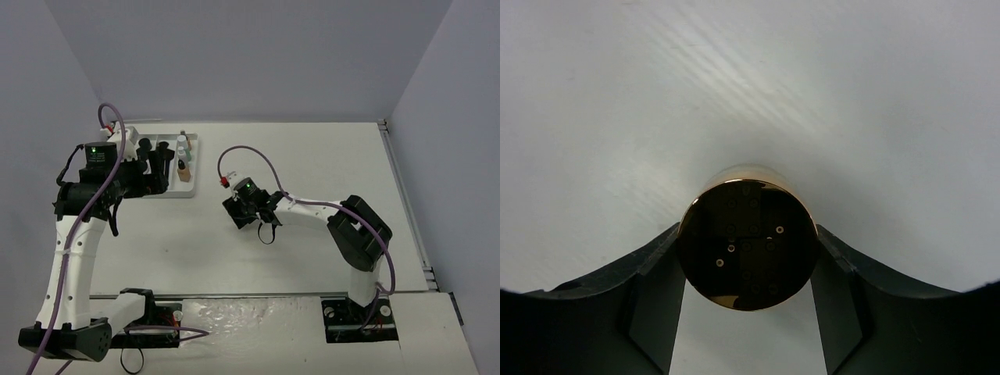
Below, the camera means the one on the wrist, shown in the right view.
Distance from the end of the fingers to the tan compact near (748,248), please. (Unit: millimetres)
33 mm

